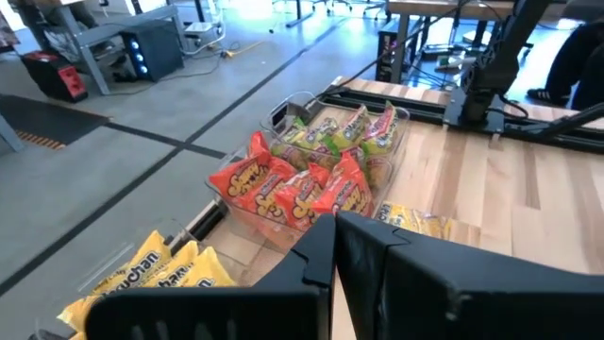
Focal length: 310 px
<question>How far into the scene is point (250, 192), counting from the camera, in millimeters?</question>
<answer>481 mm</answer>
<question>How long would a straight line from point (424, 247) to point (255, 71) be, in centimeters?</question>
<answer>332.3 cm</answer>
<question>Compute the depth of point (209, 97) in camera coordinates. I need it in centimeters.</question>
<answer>275.6 cm</answer>
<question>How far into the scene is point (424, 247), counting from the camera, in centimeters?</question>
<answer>6.3 cm</answer>
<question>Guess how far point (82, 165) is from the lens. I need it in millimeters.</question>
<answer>2071 mm</answer>
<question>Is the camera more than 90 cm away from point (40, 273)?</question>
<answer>yes</answer>
